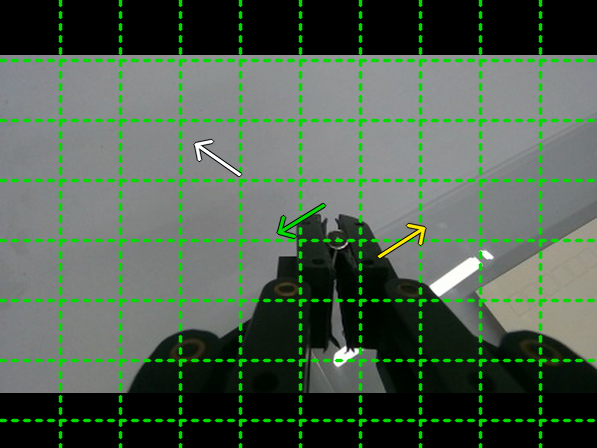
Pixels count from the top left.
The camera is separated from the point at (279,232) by 15.4 cm.
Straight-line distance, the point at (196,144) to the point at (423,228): 13.1 cm.
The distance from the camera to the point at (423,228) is 16.5 cm.
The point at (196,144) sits 16.5 cm from the camera.
